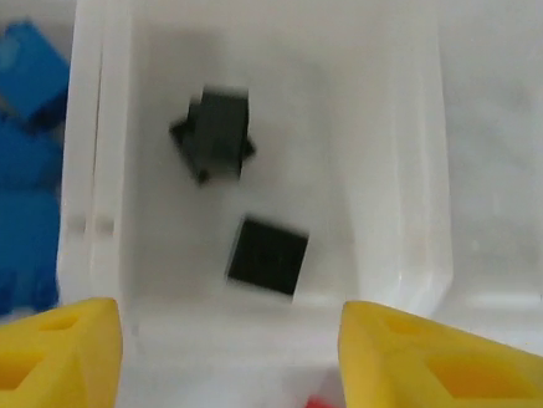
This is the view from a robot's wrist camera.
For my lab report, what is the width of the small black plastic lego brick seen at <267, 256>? ~3.2 cm
